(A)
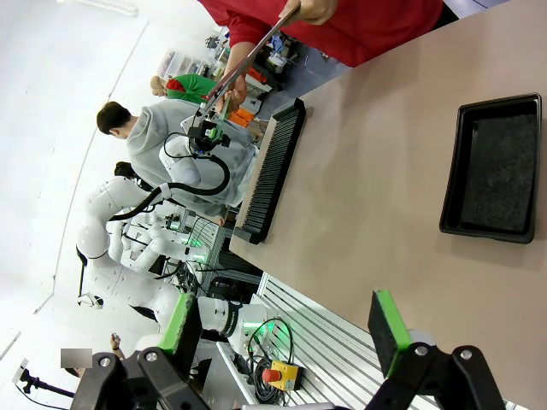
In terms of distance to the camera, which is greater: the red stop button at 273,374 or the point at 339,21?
red stop button at 273,374
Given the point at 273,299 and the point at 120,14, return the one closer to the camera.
point at 273,299
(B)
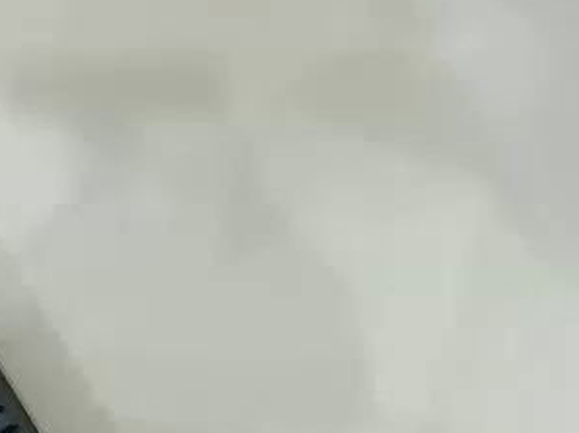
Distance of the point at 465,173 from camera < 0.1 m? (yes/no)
No.
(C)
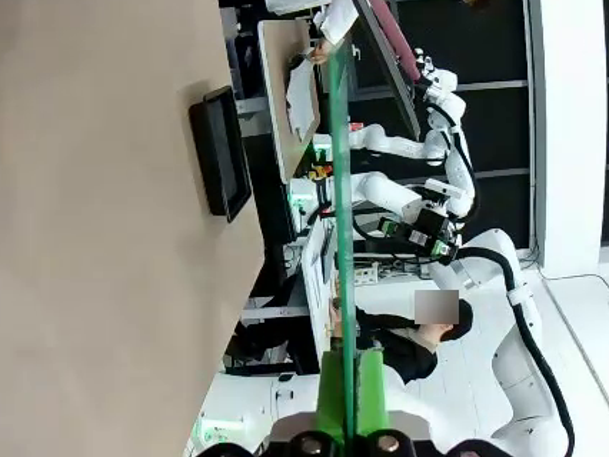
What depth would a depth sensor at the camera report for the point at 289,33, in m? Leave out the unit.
2.14
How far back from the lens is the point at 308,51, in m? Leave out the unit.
2.47
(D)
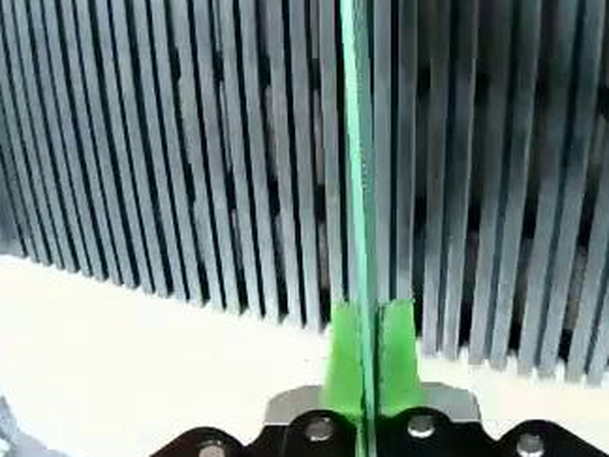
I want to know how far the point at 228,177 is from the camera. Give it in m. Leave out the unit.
0.23
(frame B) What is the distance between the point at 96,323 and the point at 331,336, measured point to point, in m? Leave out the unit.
0.08
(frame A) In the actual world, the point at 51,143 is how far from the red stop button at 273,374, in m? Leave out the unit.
5.14
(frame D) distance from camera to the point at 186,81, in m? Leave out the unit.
0.21
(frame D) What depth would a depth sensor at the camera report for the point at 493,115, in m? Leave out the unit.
0.18
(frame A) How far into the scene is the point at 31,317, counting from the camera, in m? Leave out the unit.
3.25
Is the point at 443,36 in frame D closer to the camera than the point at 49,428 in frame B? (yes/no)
Yes.
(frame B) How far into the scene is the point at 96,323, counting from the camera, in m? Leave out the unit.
0.24
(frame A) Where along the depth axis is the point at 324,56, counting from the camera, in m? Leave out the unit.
3.30
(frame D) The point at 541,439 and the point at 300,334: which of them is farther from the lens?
point at 300,334
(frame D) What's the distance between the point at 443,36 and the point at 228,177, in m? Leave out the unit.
0.09
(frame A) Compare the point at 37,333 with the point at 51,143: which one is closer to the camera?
point at 37,333
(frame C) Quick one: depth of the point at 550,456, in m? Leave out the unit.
0.79
